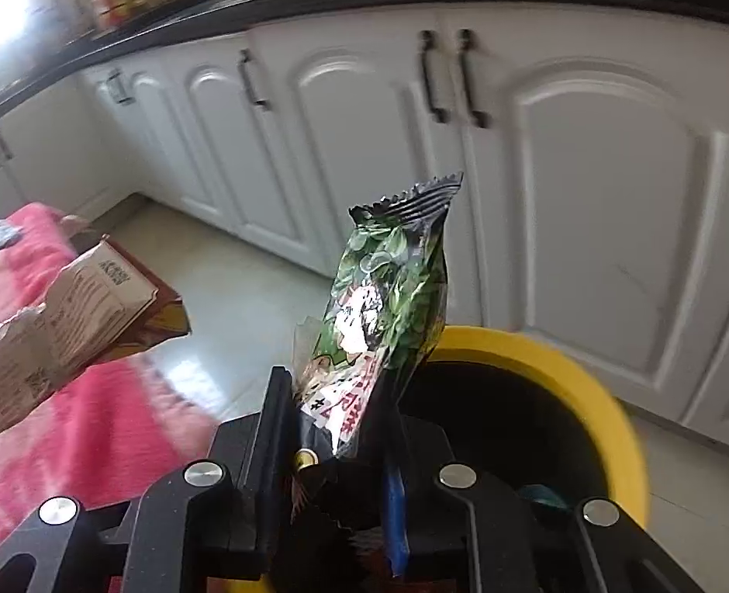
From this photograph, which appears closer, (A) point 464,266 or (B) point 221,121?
(A) point 464,266

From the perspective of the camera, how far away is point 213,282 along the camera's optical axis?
54.58 inches

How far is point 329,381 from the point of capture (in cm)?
10.0

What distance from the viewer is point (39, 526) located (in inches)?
2.25

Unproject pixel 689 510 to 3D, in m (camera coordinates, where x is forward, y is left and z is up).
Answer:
(0.596, -0.544, -0.361)

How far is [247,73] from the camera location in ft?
2.61

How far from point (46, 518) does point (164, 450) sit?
9.29 inches

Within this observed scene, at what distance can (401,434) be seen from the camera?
0.300ft

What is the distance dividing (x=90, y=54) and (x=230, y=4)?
2.971ft

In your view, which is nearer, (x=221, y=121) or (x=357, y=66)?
(x=357, y=66)

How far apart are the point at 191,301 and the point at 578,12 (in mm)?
1248

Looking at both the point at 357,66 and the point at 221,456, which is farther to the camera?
the point at 357,66

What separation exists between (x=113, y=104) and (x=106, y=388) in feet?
4.75

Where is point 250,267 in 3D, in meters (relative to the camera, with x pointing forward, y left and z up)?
(1.388, 0.340, 0.085)

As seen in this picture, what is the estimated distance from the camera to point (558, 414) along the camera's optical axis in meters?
0.33

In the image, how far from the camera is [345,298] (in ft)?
0.36

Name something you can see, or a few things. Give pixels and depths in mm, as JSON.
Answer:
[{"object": "red bag", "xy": [63, 331], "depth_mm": 151}, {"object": "green pea snack packet", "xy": [388, 300], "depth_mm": 96}]

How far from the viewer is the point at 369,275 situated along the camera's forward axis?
0.345 ft
